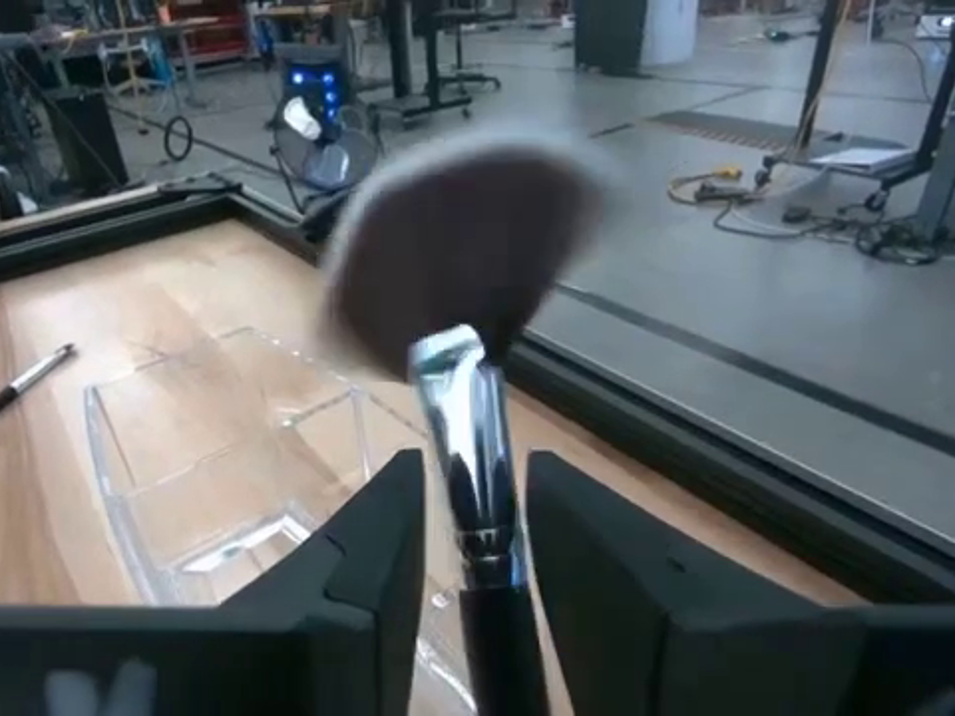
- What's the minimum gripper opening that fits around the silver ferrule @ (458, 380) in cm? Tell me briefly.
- It's about 1.1 centimetres across.
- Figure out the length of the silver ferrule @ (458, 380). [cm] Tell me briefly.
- 4.0 centimetres, roughly.
